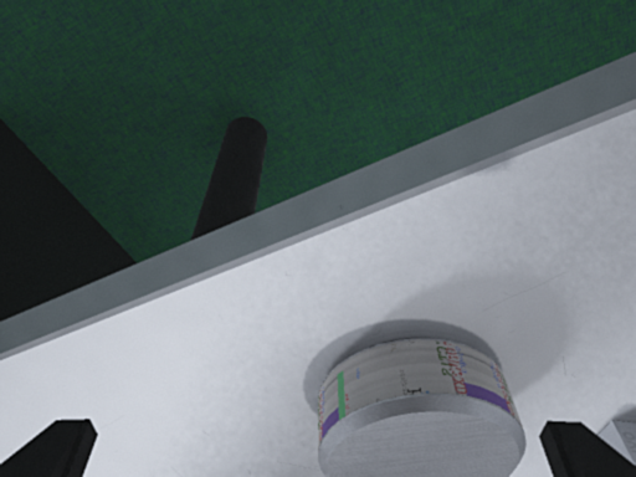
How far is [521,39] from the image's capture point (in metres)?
0.961

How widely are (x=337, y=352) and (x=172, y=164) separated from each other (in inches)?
39.14

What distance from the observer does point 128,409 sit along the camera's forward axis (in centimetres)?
24.1

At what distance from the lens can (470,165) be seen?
162mm

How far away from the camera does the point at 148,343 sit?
0.212 meters

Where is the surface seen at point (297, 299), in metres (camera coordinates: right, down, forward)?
(-0.008, 0.024, 0.196)

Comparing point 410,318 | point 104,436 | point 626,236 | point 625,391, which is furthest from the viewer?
point 104,436

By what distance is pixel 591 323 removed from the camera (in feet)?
0.671

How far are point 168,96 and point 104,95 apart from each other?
129 mm

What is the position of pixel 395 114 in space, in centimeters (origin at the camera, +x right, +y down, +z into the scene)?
(16.2, -25.9, 105.5)

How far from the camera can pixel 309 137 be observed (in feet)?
3.563

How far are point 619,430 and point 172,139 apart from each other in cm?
101.2

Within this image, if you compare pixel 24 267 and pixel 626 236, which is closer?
pixel 626 236

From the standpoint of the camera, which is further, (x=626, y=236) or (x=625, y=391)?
(x=625, y=391)

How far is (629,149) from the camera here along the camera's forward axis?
0.156 metres

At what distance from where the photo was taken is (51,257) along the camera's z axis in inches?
41.29

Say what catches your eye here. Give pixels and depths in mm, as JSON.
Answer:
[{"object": "can", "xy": [417, 414], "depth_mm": 183}]

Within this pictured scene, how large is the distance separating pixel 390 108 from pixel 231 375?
0.906m
